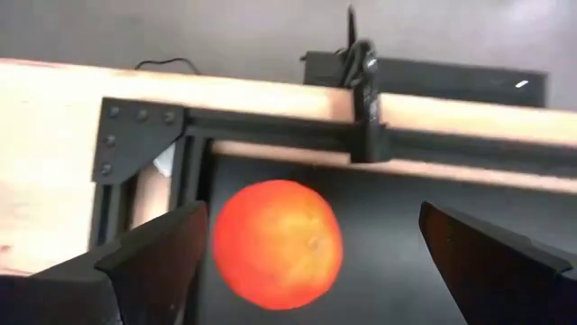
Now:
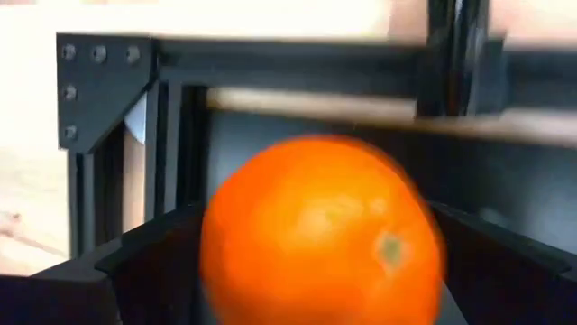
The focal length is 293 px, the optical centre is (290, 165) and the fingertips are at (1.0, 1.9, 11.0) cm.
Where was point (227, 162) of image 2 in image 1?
[227, 190]
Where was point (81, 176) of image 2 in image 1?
[107, 202]
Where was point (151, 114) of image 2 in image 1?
[178, 156]
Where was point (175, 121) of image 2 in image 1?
[196, 161]
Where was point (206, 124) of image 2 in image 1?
[213, 164]
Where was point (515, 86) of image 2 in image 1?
[393, 148]
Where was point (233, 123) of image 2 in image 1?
[233, 164]
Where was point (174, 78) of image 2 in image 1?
[196, 133]
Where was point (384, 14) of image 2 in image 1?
[327, 105]
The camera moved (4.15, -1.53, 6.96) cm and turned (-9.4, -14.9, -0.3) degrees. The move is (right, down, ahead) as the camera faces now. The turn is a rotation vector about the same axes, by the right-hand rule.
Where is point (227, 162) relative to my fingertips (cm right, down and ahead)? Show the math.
Match in image 1: (227, 190)
Lens distortion: small
Without the rotation = (227, 190) rotated by (9.4, 14.9, 0.3) degrees = (304, 141)
Shift in x = 304 - 227 = 77 px
Pixels from centre = 304 - 290 = 14 px
Depth = (focal length * move right - pixels from centre * move ahead) / shift = (293 * 4.15 - 14 * 6.96) / 77 = (1215.95 - 97.44) / 77 = 1118.51 / 77 = 14.5 cm
Right of the camera = (x - centre x) * depth / focal length = (227 - 290) * 14.5 / 293 = -3.1 cm
Down from the camera = (y - centre y) * depth / focal length = (162 - 165) * 14.5 / 293 = -0.1 cm
Offset = (right, down, depth) - fingertips = (-3.1, -0.1, 14.5) - (1.0, 1.9, 11.0) = (-4.1, -2.0, 3.5) cm
Would the fingertips close on that exact spot? no
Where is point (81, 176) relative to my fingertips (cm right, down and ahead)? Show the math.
Match in image 1: (107, 202)
Lens distortion: small
Without the rotation = (107, 202) rotated by (9.4, 14.9, 0.3) degrees = (201, 151)
Shift in x = 201 - 81 = 120 px
Pixels from centre = 201 - 290 = -89 px
Depth = (focal length * move right - pixels from centre * move ahead) / shift = (293 * 4.15 - (-89) * 6.96) / 120 = (1215.95 - (-619.44)) / 120 = 1835.39 / 120 = 15.3 cm
Right of the camera = (x - centre x) * depth / focal length = (81 - 290) * 15.3 / 293 = -10.9 cm
Down from the camera = (y - centre y) * depth / focal length = (176 - 165) * 15.3 / 293 = 0.6 cm
Offset = (right, down, depth) - fingertips = (-10.9, 0.6, 15.3) - (1.0, 1.9, 11.0) = (-11.9, -1.3, 4.3) cm
Would the fingertips close on that exact spot? no
